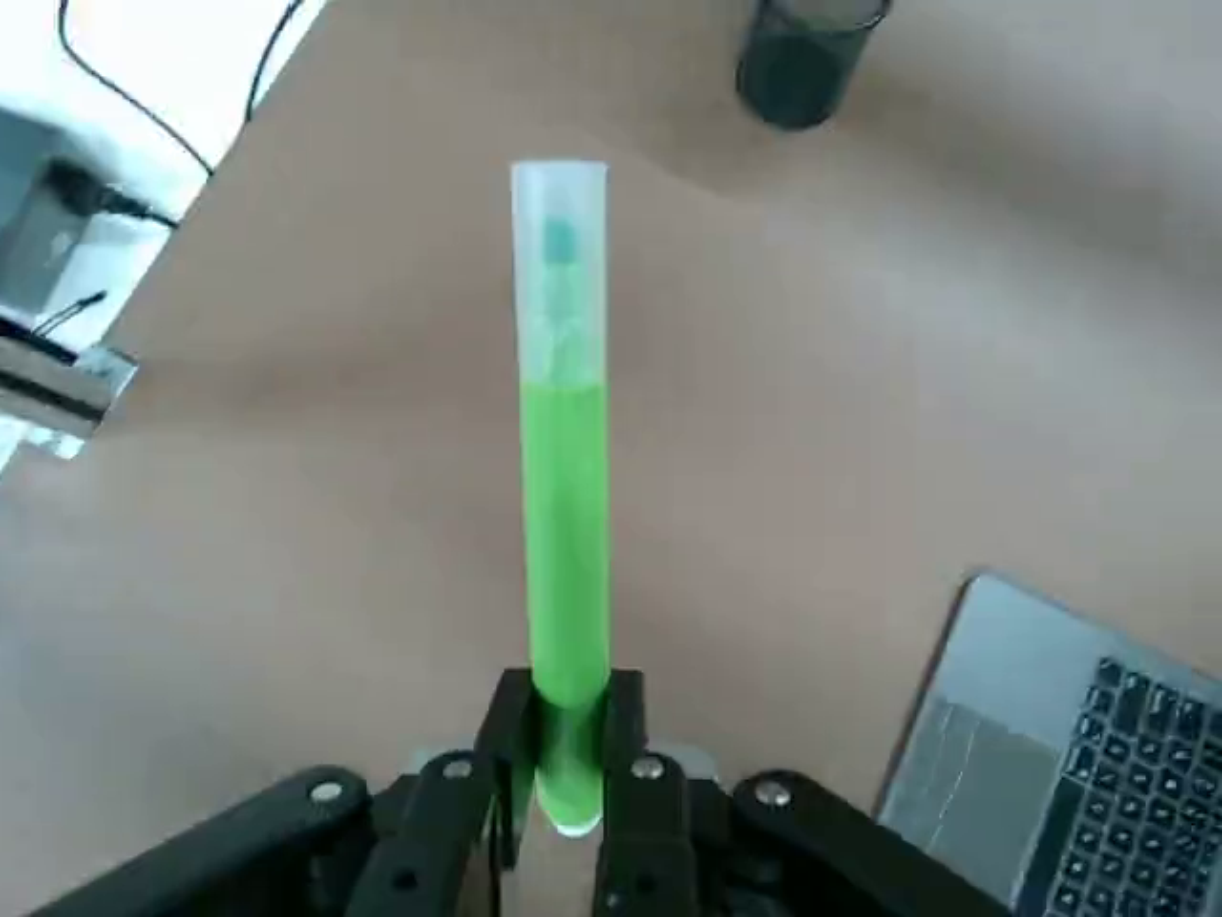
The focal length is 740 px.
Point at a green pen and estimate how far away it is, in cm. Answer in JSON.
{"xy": [564, 488], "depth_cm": 12.3}
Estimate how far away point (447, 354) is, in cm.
51.2
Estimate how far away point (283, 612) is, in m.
0.479
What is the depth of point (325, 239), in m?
0.528
